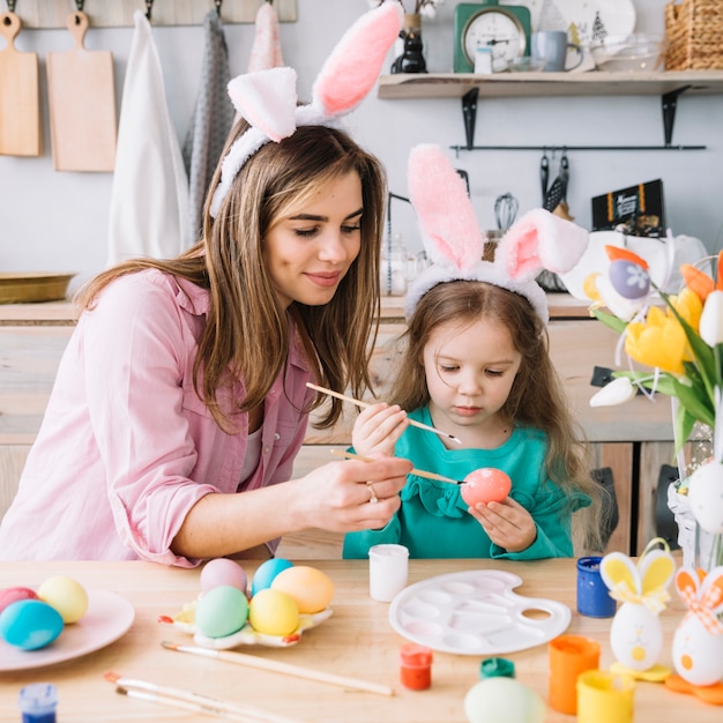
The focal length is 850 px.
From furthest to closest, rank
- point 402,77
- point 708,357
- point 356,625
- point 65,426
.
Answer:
point 402,77
point 65,426
point 356,625
point 708,357

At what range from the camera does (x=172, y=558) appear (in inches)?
44.9

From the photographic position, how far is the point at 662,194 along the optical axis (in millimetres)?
2727

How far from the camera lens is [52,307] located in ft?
8.12

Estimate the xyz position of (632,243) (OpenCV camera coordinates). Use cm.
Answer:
(74, -32, 232)

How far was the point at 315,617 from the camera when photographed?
3.13 ft

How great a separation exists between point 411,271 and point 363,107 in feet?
2.02

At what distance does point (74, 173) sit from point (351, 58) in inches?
75.5

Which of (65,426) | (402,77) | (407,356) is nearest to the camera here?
(65,426)

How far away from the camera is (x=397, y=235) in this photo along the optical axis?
2.87 meters

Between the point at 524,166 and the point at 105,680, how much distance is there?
2447 mm

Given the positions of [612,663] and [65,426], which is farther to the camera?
[65,426]

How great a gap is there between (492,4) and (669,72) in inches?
23.8

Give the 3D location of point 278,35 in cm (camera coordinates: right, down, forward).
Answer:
(-28, -109, 283)

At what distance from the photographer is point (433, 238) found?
60.0 inches

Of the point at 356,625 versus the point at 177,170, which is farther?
the point at 177,170

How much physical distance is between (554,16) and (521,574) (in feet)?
7.40

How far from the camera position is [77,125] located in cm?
288

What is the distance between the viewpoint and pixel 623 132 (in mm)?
2908

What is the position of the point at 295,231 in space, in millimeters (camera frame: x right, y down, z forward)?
(-106, -208, 1353)

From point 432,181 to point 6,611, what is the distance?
949 millimetres

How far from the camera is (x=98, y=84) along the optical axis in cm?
286

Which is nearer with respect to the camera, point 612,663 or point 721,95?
point 612,663
